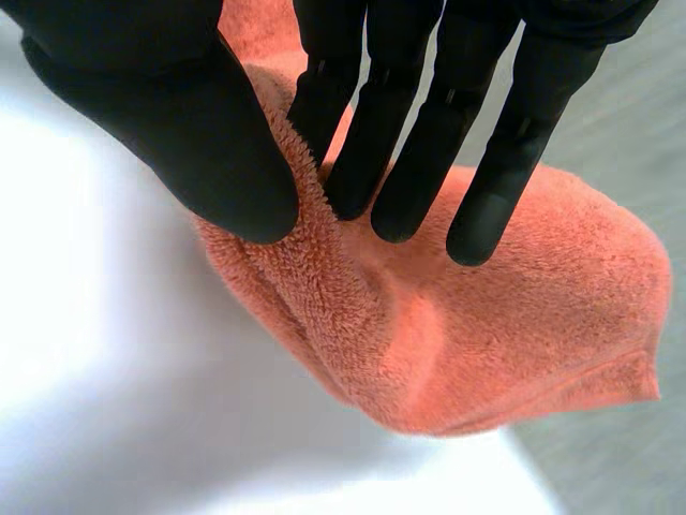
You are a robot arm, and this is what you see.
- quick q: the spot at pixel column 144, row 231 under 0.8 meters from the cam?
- Yes.
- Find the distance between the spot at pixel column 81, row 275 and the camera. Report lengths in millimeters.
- 277 millimeters.
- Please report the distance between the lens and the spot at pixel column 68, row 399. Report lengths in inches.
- 8.9 inches.
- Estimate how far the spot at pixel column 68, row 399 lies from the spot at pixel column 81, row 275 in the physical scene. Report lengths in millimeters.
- 86 millimeters.
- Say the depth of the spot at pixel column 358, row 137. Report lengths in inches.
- 5.2 inches.
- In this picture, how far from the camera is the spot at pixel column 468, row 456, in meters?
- 0.497 meters.
